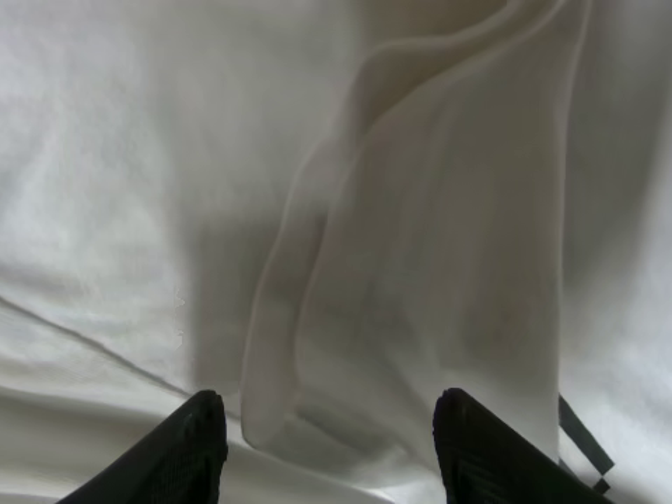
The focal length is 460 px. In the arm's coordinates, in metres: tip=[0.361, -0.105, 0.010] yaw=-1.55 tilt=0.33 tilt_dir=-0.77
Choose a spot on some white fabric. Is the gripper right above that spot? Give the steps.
White fabric: at (258, 200)
Where the gripper would land: (316, 386)
Gap right in the picture ~ -0.012 m
Gap up in the picture ~ 0.043 m
Picture right, in the arm's axes = (cos(yaw), sin(yaw)) = (cos(-1.55), sin(-1.55)) = (0.021, -1.000)
Picture up, in the arm's axes = (-sin(yaw), cos(yaw)) = (1.000, 0.021)
Move = gap right * picture right + gap up * picture up = -0.012 * (0.021, -1.000) + 0.043 * (1.000, 0.021) = (0.043, 0.013) m
New position = tip + move = (0.361, -0.105) + (0.043, 0.013) = (0.404, -0.092) m
Length of the move = sqrt(0.043**2 + 0.013**2) = 0.045 m
Lined up (within 0.02 m)? 0.045 >= 0.02, so no
